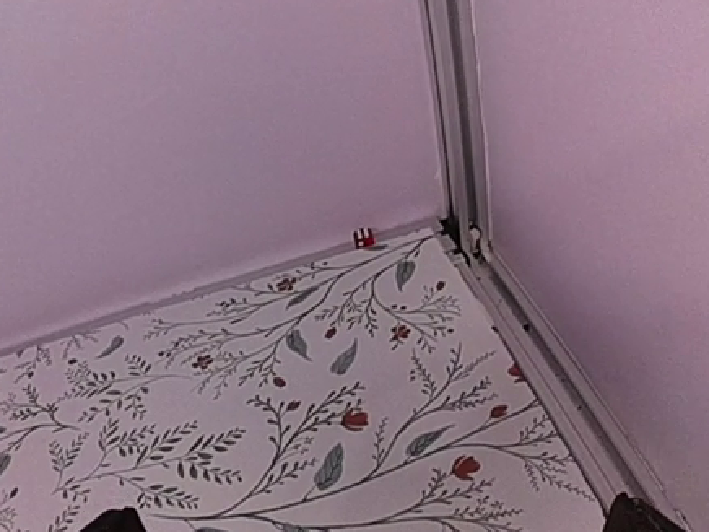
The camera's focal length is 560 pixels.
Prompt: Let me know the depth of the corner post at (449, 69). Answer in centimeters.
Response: From the viewpoint of this photo, the corner post at (449, 69) is 39.4 cm away.

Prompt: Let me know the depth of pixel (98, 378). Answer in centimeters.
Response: From the viewpoint of this photo, pixel (98, 378) is 39.1 cm away.

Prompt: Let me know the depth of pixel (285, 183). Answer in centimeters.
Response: From the viewpoint of this photo, pixel (285, 183) is 44.5 cm away.

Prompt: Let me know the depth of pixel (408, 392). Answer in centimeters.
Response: From the viewpoint of this photo, pixel (408, 392) is 33.3 cm away.

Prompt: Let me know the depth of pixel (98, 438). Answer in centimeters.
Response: From the viewpoint of this photo, pixel (98, 438) is 34.4 cm away.

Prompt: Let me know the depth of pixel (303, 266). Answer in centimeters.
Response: From the viewpoint of this photo, pixel (303, 266) is 44.9 cm away.

